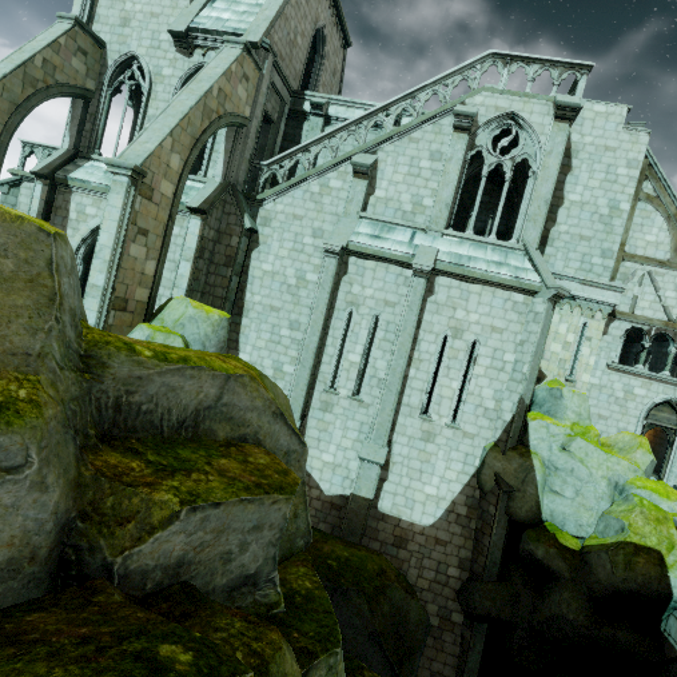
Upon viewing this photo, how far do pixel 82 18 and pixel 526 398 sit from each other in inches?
889

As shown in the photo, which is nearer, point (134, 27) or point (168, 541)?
point (168, 541)

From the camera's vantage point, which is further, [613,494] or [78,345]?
[613,494]

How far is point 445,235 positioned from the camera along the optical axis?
1511 cm

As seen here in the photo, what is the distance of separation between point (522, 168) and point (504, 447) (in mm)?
11365

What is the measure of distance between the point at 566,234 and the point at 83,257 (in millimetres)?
19249

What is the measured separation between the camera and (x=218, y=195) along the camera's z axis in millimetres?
15934

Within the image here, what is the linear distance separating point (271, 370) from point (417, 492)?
705cm

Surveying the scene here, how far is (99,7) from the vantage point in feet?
59.7

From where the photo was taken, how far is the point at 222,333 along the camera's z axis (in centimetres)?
1378

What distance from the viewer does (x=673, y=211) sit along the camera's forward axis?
16573 mm

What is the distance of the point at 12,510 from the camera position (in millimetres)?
3787

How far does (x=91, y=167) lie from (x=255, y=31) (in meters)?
8.23

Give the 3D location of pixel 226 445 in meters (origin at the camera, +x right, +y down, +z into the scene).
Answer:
(-1.74, 1.68, 6.72)

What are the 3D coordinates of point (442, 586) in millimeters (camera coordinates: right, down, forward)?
(3431, 8152, 13664)

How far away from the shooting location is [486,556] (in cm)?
1313

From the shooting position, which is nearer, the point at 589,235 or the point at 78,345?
the point at 78,345

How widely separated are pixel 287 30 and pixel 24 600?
68.3ft

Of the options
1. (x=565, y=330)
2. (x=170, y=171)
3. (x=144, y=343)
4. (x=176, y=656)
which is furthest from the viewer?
(x=565, y=330)

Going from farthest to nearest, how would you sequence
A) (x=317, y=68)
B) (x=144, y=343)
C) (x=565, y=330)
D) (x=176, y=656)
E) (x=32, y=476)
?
(x=317, y=68) > (x=565, y=330) > (x=144, y=343) > (x=32, y=476) > (x=176, y=656)

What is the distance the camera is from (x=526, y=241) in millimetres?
14356

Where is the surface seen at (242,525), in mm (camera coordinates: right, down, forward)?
(-1201, 2362, 5384)

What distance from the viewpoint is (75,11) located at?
18.0m
